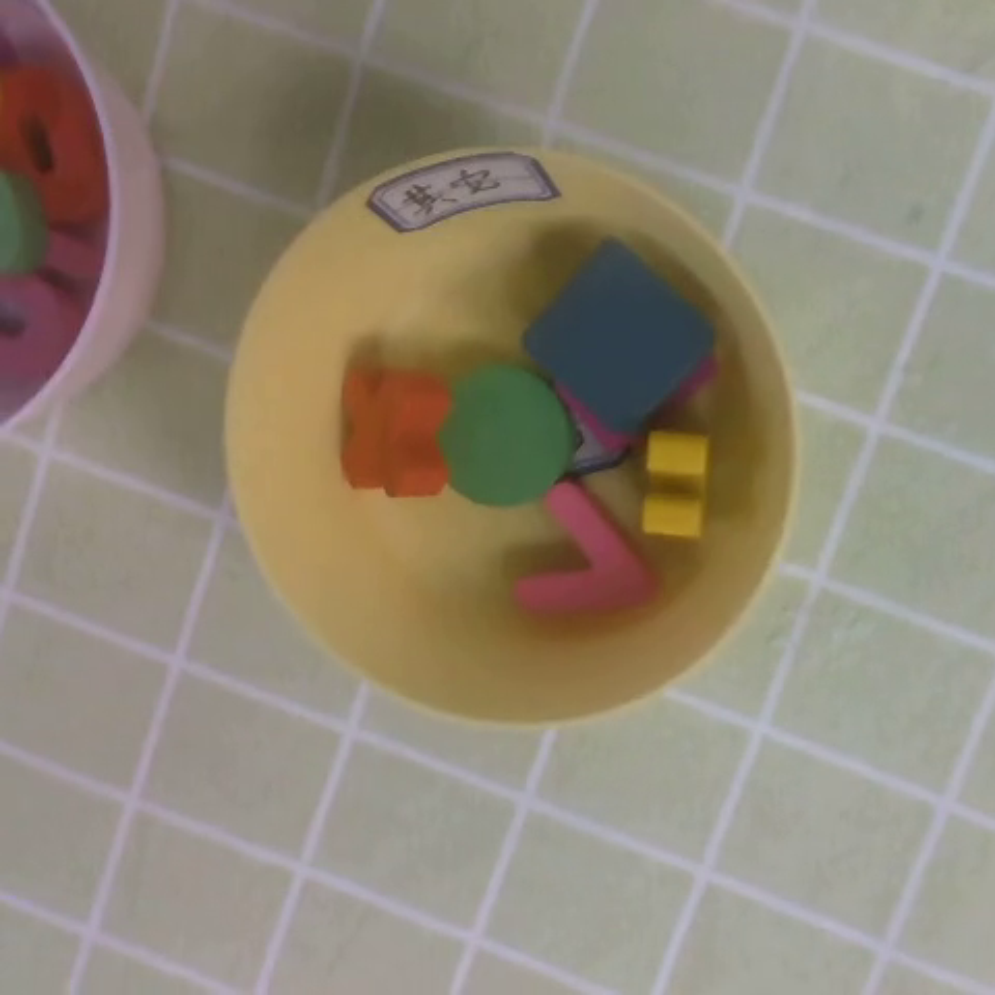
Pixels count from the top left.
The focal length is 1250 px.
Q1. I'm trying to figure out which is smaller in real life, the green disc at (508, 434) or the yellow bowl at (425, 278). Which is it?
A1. green disc

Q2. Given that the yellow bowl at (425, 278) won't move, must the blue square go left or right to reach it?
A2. left

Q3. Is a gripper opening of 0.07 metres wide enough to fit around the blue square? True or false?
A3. True.

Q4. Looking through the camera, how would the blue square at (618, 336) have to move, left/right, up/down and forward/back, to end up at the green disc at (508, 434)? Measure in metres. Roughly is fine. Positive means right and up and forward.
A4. (-0.03, -0.02, +0.02)

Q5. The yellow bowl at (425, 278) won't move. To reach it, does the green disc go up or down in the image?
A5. up

